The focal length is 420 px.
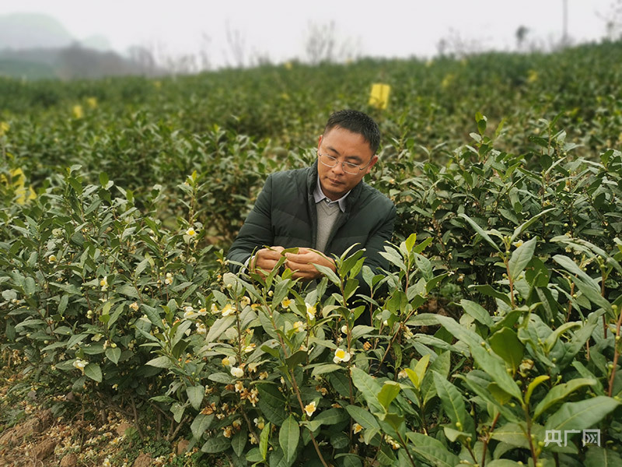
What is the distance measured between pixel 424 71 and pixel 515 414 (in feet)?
45.3

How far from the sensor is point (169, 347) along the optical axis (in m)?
1.28

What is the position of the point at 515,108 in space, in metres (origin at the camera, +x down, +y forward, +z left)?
(-1.88, 6.30, -3.09)

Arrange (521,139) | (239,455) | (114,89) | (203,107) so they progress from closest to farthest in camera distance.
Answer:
(239,455)
(521,139)
(203,107)
(114,89)

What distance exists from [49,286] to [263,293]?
1110 millimetres

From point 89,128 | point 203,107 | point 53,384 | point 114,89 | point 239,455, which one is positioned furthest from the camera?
point 114,89

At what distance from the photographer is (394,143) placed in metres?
2.57

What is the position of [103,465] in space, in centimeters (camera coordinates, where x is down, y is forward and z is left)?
(93, 167, 83)

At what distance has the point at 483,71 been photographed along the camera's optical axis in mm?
12172

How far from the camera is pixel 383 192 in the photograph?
2471 mm

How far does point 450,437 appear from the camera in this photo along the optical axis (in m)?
0.80

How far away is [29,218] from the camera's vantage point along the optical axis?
1819mm

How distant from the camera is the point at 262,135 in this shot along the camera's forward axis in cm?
696

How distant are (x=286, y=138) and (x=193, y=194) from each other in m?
3.29

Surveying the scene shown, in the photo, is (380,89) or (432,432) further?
(380,89)

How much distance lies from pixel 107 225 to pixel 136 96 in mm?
12725

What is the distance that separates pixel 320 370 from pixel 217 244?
2593mm

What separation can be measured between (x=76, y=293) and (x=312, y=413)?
991 millimetres

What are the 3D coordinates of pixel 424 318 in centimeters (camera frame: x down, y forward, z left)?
(26, 125, -34)

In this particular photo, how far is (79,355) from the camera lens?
56.8 inches

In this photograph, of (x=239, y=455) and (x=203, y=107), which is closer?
(x=239, y=455)

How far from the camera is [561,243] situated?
1.73 m

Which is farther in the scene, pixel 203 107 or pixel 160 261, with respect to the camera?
pixel 203 107
